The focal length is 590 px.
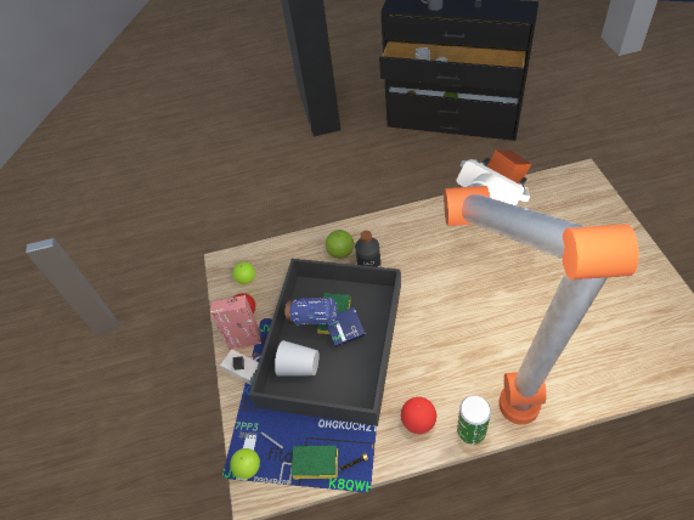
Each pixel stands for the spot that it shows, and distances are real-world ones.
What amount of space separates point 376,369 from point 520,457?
39.63 inches

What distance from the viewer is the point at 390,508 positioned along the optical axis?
6.898 feet

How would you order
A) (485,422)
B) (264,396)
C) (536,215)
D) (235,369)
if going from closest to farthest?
1. (536,215)
2. (485,422)
3. (264,396)
4. (235,369)

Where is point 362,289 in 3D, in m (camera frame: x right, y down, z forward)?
(0.043, 0.082, 1.607)

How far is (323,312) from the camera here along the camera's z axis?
142.9cm

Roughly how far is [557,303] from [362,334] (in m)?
0.653

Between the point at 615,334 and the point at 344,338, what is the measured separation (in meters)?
0.673

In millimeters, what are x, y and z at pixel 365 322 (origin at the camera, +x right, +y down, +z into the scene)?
(47, 164, 1544)

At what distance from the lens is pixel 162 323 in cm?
266.9

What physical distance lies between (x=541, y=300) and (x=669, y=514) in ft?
3.469

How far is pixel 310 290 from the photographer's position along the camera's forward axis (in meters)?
1.622

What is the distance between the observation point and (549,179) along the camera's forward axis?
179.3 centimetres

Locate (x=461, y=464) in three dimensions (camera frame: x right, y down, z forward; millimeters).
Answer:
(417, 749, 2169)

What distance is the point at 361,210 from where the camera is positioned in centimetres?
296.5

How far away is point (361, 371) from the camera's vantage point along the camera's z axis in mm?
1462

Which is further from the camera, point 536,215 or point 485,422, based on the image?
point 485,422

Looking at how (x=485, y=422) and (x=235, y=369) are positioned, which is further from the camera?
(x=235, y=369)

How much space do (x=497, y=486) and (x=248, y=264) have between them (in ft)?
4.031

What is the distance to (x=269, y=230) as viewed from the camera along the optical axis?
294.6 centimetres

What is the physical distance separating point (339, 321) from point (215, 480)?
1101mm

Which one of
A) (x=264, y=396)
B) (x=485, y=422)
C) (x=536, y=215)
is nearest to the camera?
(x=536, y=215)

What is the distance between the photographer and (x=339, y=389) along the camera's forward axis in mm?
1438
